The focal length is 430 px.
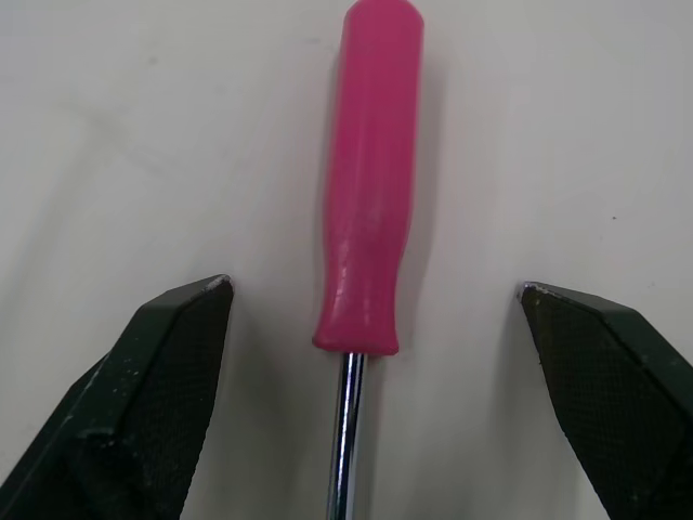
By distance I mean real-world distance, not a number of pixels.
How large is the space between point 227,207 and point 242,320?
2.7 centimetres

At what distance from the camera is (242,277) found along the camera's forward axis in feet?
0.327

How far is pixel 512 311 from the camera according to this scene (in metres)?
0.101

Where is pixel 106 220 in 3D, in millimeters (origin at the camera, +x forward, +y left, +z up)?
(100, 57, 11)

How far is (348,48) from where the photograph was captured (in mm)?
98

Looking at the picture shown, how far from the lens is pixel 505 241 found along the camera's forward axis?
0.343 ft

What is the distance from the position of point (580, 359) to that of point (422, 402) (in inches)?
1.37

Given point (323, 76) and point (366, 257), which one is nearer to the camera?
point (366, 257)

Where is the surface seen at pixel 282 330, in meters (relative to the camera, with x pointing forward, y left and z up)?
(0.098, 0.015, -0.015)

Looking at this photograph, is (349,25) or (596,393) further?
(349,25)

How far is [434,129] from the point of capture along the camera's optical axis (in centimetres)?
11.0

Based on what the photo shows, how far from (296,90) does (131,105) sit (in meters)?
0.042

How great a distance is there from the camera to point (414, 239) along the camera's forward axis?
4.10 inches

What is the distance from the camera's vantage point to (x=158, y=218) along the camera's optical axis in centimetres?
10.1

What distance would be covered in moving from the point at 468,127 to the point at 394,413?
7.3 centimetres

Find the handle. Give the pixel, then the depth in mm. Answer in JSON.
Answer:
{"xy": [374, 184], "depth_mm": 90}

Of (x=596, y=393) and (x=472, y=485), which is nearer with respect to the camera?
(x=596, y=393)

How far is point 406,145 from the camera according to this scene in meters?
0.094
